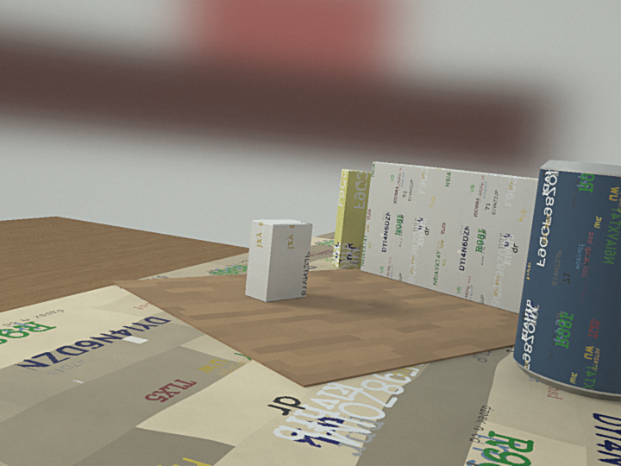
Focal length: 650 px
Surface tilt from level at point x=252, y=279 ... 90 deg
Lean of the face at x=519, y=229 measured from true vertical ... 0 deg
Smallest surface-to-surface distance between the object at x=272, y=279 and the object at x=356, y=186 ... 0.129m
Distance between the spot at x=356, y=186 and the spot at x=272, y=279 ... 0.184m
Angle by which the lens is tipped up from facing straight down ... 83 deg
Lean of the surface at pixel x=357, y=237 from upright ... 0 deg
